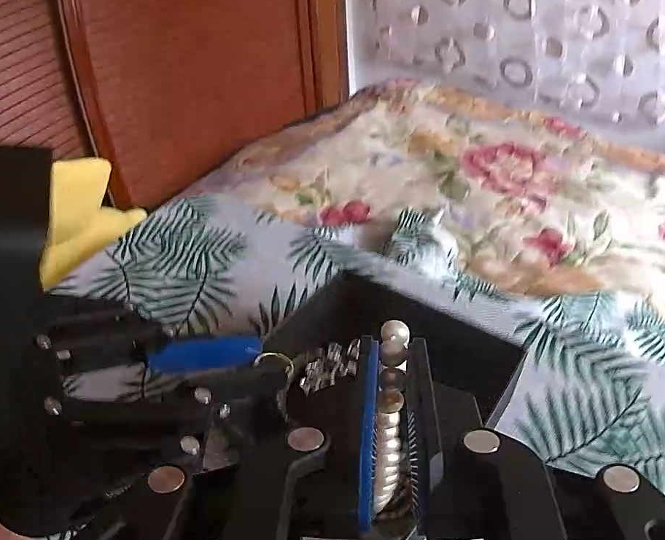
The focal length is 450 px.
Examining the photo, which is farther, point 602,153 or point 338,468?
point 602,153

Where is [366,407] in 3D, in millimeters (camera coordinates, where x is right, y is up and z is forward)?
(7, -29, 91)

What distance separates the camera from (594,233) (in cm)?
79.3

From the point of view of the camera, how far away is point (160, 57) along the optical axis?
881 mm

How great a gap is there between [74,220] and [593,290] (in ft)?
2.800

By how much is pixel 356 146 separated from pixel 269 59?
1.258 feet

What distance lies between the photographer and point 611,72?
148.5cm

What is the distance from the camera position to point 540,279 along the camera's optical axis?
71.1 cm

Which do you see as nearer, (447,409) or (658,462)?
(447,409)

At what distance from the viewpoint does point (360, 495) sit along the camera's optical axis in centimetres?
7.1

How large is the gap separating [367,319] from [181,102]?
0.902 metres

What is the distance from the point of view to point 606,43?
1425 mm

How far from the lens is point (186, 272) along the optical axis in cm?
39.4

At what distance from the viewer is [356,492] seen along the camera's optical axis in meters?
0.072

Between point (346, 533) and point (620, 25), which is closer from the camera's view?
point (346, 533)

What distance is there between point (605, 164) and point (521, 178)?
0.917 ft

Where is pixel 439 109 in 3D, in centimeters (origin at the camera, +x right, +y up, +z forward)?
(30.8, 47.3, 123.9)
